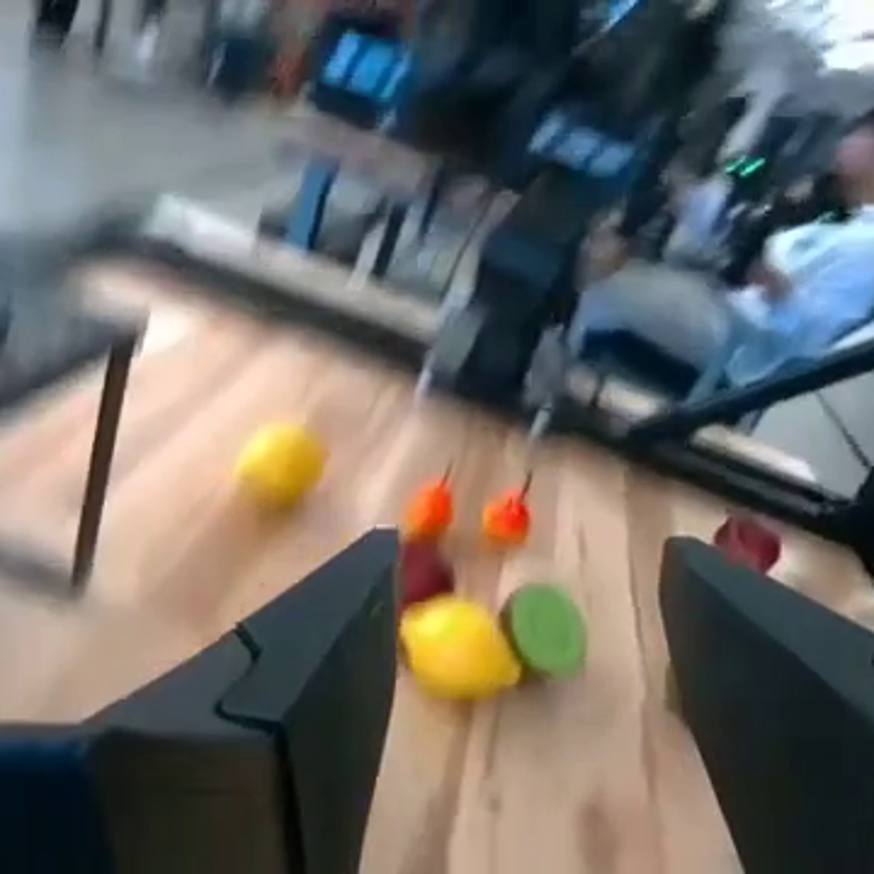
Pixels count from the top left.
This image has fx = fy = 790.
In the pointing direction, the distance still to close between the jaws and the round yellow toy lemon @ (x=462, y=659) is 222 millimetres.
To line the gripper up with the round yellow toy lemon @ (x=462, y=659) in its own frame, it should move 9 millimetres to the left and 169 millimetres down.
